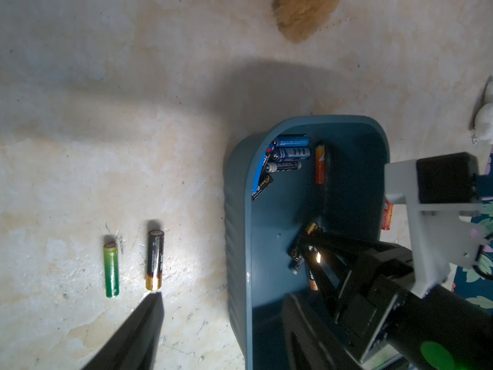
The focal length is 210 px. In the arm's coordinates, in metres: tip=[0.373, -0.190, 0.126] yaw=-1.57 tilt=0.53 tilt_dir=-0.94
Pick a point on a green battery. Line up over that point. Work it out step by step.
Green battery: at (111, 266)
Spot straight below the gripper: (178, 224)
Gap right in the picture ~ -0.056 m
Gap up in the picture ~ -0.023 m
Picture right, in the arm's axes = (cos(yaw), sin(yaw)) = (cos(-1.57), sin(-1.57)) = (0.001, -1.000)
Picture up, in the arm's axes = (-sin(yaw), cos(yaw)) = (1.000, 0.001)
Move = gap right * picture right + gap up * picture up = -0.056 * (0.001, -1.000) + (-0.023) * (1.000, 0.001) = (-0.023, 0.056) m
New position = tip + move = (0.373, -0.190) + (-0.023, 0.056) = (0.350, -0.134) m
Distance to move = sqrt((-0.023)**2 + 0.056**2) = 0.061 m
Lined up already (within 0.02 m)? 0.061 >= 0.02, so no
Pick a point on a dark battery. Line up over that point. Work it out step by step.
Dark battery: at (154, 234)
Spot straight below the gripper: (178, 224)
Gap right in the picture ~ -0.022 m
Gap up in the picture ~ -0.002 m
Picture right, in the arm's axes = (cos(yaw), sin(yaw)) = (cos(-1.57), sin(-1.57)) = (0.001, -1.000)
Picture up, in the arm's axes = (-sin(yaw), cos(yaw)) = (1.000, 0.001)
Move = gap right * picture right + gap up * picture up = -0.022 * (0.001, -1.000) + (-0.002) * (1.000, 0.001) = (-0.002, 0.022) m
New position = tip + move = (0.373, -0.190) + (-0.002, 0.022) = (0.371, -0.168) m
Distance to move = sqrt((-0.002)**2 + 0.022**2) = 0.022 m
Lined up already (within 0.02 m)? 0.022 >= 0.02, so no
